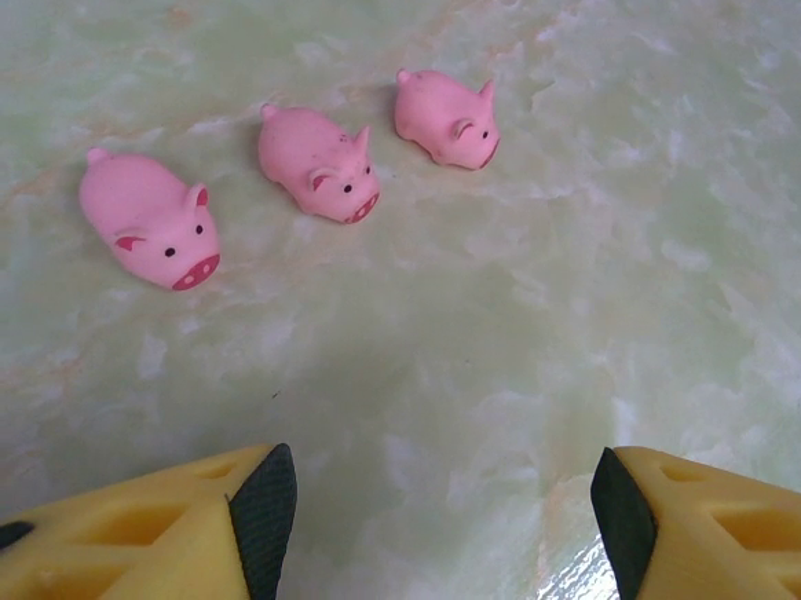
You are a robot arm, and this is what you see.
Cutting a strip off one side of this photo to lose the pig near x=154, y=220 but keep the magenta toy near x=310, y=156, which side should I cut, left or right?
A: left
B: right
A

Would a rightward sideways sweep of the gripper, in the camera's view, be the direction that could clip the magenta toy near x=310, y=156?
A: no
B: yes
A

If the pig near x=154, y=220 gets towed away from the middle of the image, which side goes first, left or right?
A: left
B: right
A

